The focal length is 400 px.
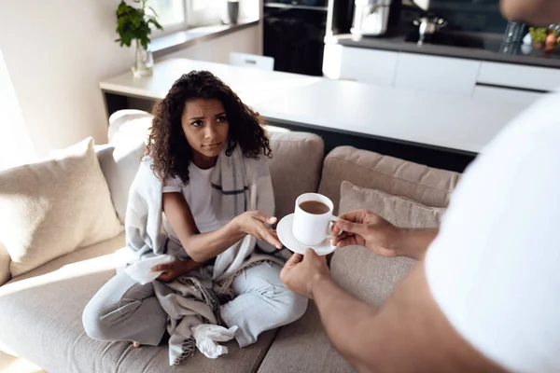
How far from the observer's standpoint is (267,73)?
91.5 inches

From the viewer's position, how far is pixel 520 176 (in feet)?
1.22

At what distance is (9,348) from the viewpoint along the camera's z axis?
4.76ft

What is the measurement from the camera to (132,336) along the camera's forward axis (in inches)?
47.4

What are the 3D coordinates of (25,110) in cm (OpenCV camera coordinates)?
(-111, -33, 176)

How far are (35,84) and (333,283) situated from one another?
1.68 metres

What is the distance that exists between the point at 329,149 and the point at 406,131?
38 centimetres

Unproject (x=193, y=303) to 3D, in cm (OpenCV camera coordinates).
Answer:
(-28, 38, 129)

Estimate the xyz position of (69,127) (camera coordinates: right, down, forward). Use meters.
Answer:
(-1.04, -0.29, 1.99)

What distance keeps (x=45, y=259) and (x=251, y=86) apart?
4.02ft

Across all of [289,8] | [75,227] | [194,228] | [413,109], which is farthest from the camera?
[289,8]

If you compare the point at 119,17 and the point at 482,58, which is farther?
the point at 482,58

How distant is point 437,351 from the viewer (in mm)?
433

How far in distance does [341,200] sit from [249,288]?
1.44 feet

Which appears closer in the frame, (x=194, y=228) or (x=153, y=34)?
(x=194, y=228)

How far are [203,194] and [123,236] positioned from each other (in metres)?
0.57

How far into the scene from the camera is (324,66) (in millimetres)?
3473

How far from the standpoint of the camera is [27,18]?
167cm

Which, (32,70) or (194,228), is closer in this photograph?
(194,228)

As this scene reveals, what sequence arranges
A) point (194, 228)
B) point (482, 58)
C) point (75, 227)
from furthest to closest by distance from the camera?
point (482, 58)
point (75, 227)
point (194, 228)

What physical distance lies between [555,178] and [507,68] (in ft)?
9.57

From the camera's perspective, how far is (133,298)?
1.29m

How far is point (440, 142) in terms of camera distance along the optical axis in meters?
1.56
